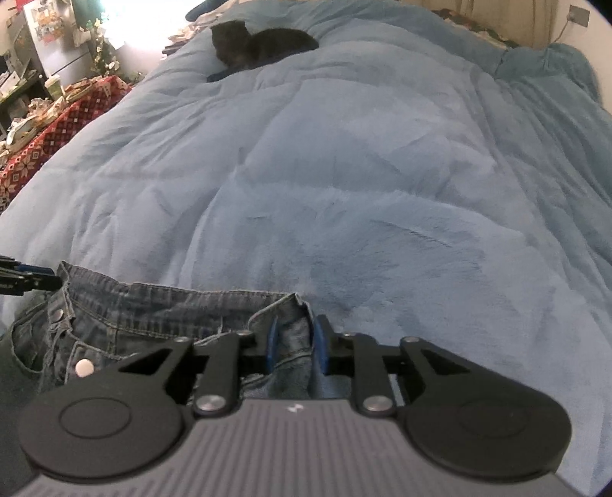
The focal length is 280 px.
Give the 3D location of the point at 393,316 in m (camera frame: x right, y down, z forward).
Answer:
(0.059, 0.033, 0.144)

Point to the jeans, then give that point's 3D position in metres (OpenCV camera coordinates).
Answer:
(153, 314), at (-0.094, 0.041, 0.182)

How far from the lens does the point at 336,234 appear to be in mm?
190

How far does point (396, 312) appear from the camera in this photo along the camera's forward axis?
145 millimetres

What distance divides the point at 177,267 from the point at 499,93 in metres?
0.818

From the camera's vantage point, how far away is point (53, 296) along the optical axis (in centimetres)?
21.7

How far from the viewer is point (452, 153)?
224 mm

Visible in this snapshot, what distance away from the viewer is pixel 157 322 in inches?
6.80

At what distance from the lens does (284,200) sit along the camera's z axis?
228 mm

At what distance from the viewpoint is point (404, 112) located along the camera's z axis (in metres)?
0.291

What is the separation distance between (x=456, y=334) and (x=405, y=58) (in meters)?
0.549

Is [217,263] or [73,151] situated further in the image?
[73,151]

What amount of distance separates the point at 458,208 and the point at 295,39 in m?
0.710

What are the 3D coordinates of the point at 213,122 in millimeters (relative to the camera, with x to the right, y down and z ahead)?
(-109, -203, 385)

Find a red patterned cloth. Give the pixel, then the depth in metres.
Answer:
(57, 130), 0.875 metres

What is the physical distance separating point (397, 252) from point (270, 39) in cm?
77.3

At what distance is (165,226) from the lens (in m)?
0.247

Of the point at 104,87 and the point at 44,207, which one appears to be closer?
the point at 44,207

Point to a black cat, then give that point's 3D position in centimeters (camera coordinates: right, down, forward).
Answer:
[259,44], at (-7.3, -60.4, 63.6)
